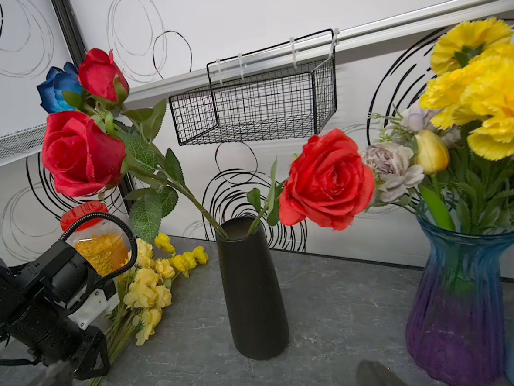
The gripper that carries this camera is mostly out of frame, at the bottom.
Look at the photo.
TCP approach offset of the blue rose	30.4 cm
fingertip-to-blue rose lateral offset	18.1 cm left
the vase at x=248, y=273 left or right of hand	Right
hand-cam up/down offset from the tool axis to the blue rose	6.1 cm up
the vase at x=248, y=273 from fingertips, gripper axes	4.6 cm right, 17.8 cm down, 27.8 cm forward
